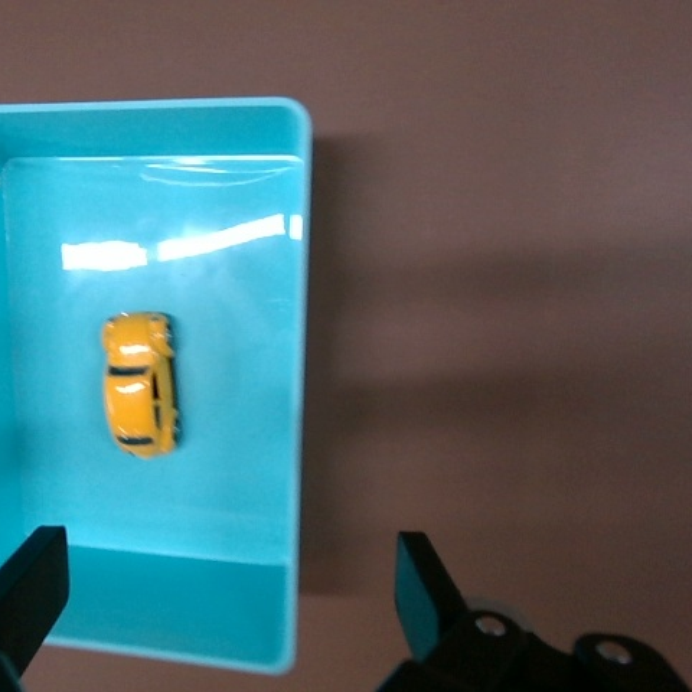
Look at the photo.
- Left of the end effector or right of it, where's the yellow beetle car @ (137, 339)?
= left
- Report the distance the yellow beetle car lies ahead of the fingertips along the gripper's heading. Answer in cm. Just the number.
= 21.8
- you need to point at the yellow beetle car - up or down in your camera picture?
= up
